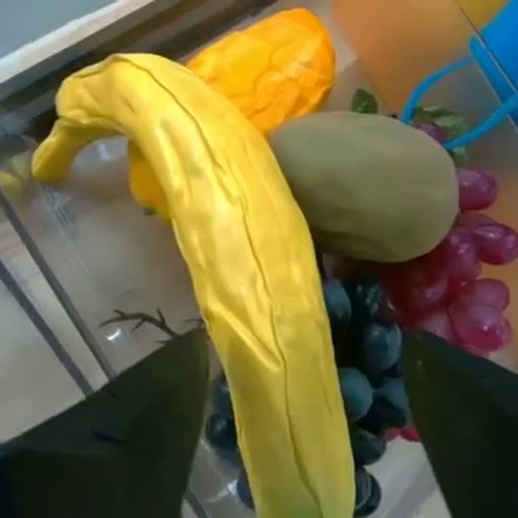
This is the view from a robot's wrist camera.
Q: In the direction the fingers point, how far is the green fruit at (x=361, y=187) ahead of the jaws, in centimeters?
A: 4.9 centimeters
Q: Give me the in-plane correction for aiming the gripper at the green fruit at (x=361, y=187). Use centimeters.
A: 2.0 centimeters right and 2.8 centimeters up
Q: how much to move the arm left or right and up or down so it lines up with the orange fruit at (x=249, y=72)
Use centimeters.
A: 1.7 centimeters left and 6.3 centimeters up
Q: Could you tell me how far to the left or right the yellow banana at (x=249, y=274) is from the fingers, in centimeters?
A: 1.4 centimeters left
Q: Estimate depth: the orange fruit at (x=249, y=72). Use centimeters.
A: 17.8 centimeters
